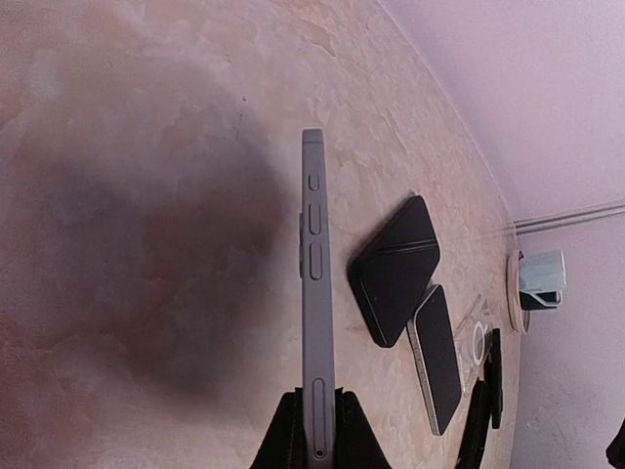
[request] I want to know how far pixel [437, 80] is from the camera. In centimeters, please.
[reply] 51.2 cm
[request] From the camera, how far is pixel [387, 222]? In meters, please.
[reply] 0.272 m
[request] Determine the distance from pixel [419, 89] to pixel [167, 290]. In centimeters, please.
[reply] 39.9 cm
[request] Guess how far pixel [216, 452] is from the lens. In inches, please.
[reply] 5.1 in
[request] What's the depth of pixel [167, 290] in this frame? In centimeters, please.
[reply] 13.2 cm
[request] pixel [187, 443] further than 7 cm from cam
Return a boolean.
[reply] true
